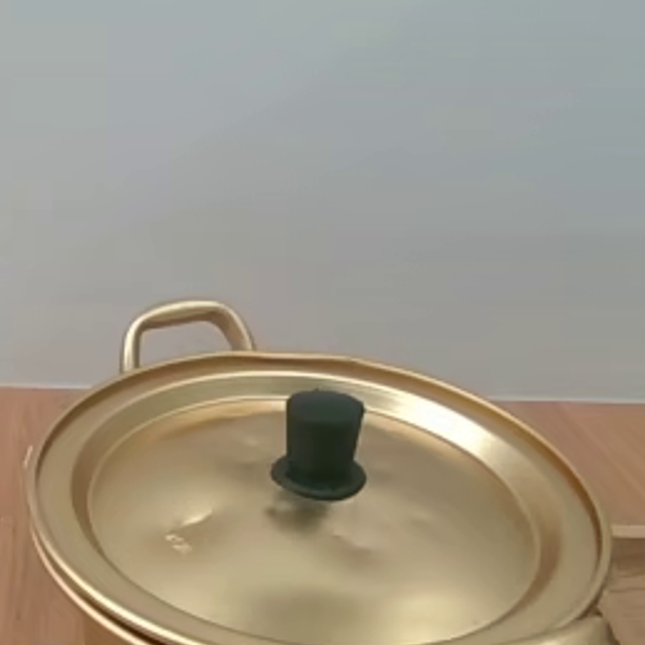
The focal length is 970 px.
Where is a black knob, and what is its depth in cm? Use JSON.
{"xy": [317, 466], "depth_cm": 27.6}
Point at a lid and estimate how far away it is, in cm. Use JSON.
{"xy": [290, 516], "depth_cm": 27.0}
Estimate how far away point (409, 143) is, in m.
0.439
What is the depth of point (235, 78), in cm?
42.1
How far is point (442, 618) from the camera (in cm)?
24.4
